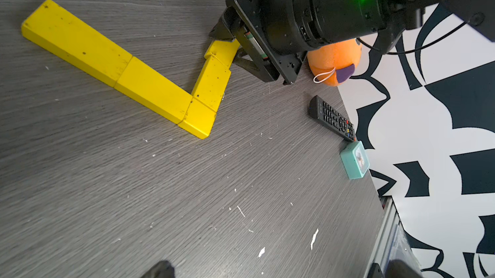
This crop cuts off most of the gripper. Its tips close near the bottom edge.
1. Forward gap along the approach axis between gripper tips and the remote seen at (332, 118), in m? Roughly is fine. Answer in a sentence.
Only counting the approach direction, the remote seen at (332, 118) is forward of the fingertip plane by 0.36 metres.
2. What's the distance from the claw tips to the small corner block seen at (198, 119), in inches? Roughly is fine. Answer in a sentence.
From the end effector fingertips to the small corner block seen at (198, 119) it is 7 inches.
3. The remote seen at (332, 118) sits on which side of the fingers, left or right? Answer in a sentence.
In this image, the remote seen at (332, 118) sits on the gripper's right.
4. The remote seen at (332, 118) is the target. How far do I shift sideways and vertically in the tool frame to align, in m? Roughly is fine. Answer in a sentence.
To center the remote seen at (332, 118) on the tool axis, the gripper moves 0.11 metres right and 0.06 metres down.
